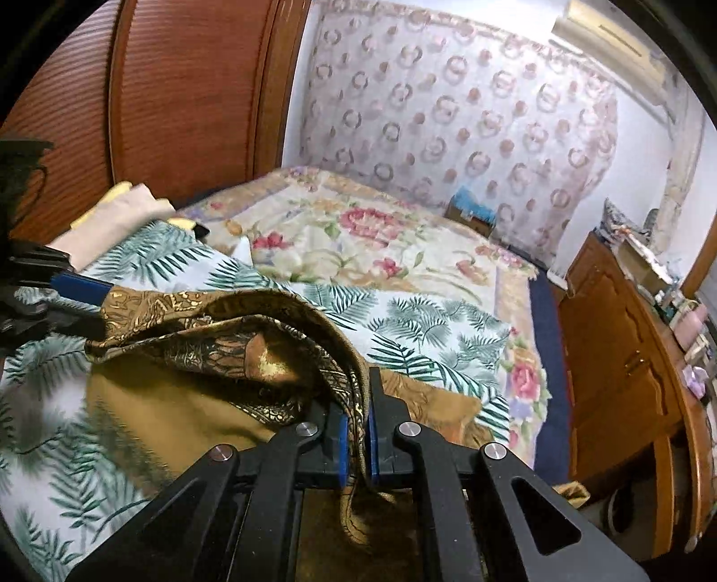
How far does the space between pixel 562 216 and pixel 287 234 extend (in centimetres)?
180.5

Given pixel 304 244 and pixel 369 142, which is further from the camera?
pixel 369 142

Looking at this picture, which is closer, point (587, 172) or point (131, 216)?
point (131, 216)

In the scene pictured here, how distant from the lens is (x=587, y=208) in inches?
57.06

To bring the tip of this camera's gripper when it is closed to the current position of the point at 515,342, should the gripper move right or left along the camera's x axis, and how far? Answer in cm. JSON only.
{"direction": "right", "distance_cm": 48.8}

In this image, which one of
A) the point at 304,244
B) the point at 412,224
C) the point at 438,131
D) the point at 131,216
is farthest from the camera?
the point at 438,131

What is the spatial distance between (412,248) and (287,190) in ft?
2.06

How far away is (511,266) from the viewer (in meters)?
1.24

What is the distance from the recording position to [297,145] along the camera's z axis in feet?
6.88

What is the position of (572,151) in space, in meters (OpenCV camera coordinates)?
(1.396, -1.024, 1.280)

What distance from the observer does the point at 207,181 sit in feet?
3.36

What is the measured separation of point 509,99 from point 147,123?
1949 mm

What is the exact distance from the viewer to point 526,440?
50.5cm

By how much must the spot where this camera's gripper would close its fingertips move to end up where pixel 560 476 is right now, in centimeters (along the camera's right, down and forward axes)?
(44.7, 34.1, 30.9)

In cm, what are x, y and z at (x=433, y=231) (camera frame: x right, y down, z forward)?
(34.6, -35.2, 128.4)

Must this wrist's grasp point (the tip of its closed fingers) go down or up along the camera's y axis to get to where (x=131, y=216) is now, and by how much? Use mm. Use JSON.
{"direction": "up", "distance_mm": 167}

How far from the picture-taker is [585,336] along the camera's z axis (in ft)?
4.24

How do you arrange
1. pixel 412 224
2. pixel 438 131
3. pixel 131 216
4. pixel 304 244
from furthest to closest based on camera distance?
pixel 438 131, pixel 412 224, pixel 304 244, pixel 131 216

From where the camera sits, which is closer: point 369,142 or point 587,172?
point 587,172

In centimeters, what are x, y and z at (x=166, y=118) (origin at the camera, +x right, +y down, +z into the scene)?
(-66.6, -65.3, 66.0)

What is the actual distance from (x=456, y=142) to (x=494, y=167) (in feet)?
1.01

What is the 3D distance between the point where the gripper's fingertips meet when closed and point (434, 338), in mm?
614

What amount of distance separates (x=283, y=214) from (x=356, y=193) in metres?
0.48

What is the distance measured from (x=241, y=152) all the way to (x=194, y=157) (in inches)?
11.27

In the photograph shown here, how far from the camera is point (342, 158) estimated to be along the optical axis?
2.01 metres

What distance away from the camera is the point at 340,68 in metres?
1.55

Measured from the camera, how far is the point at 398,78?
4.890ft
